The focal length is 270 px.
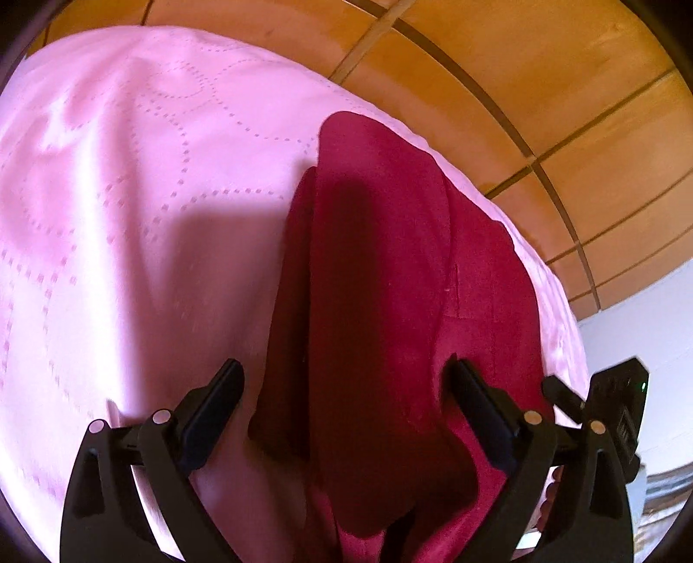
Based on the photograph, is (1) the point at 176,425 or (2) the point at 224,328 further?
(2) the point at 224,328

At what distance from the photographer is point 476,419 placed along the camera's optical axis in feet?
0.288

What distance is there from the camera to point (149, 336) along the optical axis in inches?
3.19

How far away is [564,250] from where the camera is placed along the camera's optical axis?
1.914 feet

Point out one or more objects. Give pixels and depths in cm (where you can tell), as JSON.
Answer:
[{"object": "dark red garment", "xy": [390, 303]}, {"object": "pink bedspread", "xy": [130, 195], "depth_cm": 9.2}]

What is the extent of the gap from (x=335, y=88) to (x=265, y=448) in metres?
0.355

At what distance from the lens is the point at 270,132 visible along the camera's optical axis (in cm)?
17.0

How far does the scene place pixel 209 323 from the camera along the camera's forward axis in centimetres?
10.2

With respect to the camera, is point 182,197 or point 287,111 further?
point 287,111

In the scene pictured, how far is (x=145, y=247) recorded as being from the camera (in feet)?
0.306

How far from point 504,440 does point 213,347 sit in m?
0.115

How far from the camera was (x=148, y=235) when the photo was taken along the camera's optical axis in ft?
0.317

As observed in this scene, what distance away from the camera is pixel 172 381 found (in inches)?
3.22

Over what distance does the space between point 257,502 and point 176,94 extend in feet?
0.839

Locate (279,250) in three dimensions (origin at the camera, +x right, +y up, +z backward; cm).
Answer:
(-3.5, 2.1, -13.8)

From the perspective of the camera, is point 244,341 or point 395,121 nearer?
point 244,341

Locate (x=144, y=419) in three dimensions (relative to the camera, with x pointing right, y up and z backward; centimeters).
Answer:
(-7.2, -4.7, -6.6)

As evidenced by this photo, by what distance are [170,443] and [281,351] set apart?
5.9 cm
